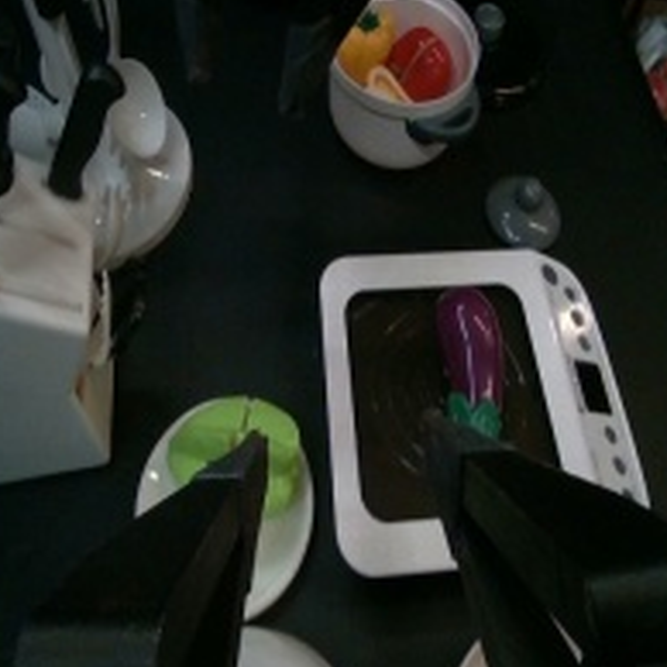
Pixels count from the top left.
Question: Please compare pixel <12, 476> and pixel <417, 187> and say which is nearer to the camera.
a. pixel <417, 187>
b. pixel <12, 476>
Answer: b

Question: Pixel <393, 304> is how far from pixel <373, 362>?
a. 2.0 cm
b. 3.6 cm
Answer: b

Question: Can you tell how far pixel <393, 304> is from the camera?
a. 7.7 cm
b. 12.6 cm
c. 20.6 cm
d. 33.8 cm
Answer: d

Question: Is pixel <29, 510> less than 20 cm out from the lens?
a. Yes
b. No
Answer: b

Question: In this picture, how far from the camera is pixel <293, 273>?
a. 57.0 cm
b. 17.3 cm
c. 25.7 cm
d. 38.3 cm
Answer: d

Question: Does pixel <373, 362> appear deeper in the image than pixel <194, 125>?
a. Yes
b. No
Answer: b

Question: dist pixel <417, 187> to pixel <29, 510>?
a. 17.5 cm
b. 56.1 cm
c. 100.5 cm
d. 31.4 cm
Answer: d

